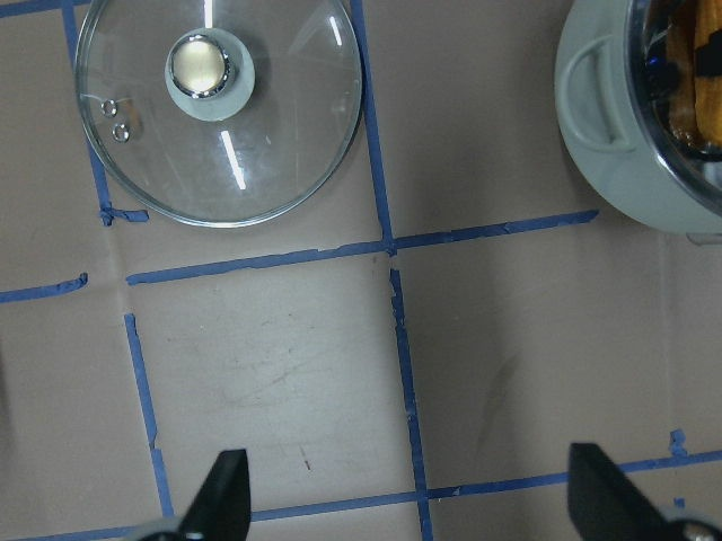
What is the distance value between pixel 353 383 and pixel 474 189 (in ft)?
0.673

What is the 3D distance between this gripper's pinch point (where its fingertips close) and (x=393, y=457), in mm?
348

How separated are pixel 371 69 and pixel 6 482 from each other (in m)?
0.513

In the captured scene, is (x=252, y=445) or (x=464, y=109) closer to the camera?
(x=464, y=109)

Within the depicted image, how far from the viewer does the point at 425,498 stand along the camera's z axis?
0.493 meters

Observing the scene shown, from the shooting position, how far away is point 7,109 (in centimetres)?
44.7

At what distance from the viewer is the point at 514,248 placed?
0.460 meters

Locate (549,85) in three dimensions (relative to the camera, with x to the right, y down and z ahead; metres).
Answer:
(0.156, -0.156, 0.442)

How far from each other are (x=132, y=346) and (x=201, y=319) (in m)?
0.069

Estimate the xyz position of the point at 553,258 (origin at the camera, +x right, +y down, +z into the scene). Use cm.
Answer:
(16.6, -1.0, 46.1)

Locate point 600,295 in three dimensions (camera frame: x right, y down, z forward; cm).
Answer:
(20.9, 2.4, 46.6)

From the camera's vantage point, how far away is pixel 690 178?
32.0 centimetres

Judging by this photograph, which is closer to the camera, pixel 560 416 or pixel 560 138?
pixel 560 138

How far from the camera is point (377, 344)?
0.473 metres

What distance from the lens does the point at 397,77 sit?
1.449 feet

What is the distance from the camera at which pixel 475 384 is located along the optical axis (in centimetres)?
47.8

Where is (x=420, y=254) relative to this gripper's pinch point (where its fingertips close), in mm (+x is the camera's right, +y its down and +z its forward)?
(36, -72, 301)

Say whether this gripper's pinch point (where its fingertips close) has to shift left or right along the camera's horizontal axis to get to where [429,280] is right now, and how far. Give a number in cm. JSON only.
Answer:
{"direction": "right", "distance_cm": 4.5}

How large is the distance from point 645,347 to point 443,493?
0.751ft

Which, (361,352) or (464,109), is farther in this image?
(361,352)

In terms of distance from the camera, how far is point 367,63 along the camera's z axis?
0.441 meters

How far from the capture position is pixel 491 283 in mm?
465

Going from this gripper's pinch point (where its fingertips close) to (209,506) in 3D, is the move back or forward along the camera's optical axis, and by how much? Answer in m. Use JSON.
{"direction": "back", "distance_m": 0.045}

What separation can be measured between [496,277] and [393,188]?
0.121m

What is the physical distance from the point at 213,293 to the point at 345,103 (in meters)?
0.204
